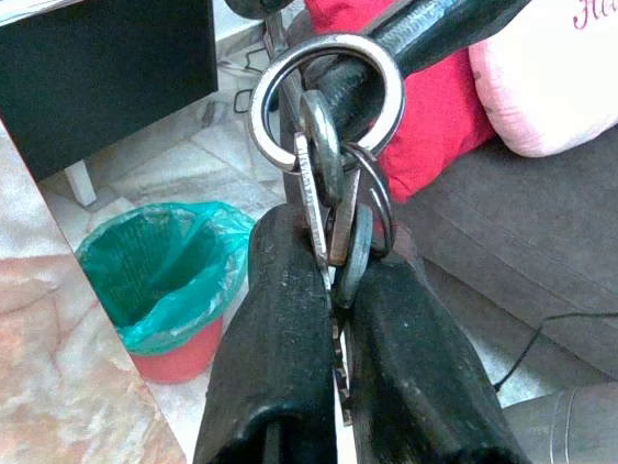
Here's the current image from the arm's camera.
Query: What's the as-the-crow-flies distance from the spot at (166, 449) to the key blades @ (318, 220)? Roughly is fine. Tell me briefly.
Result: Estimated: 0.50 meters.
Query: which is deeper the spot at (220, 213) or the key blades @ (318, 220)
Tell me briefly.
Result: the spot at (220, 213)
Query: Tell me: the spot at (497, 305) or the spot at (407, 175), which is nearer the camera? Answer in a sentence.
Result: The spot at (407, 175) is nearer.
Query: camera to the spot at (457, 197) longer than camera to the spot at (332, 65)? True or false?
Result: True
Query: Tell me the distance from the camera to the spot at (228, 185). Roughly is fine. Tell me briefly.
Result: Close to 1.18 meters.
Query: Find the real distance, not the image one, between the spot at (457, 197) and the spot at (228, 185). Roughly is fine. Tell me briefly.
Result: roughly 0.66 meters
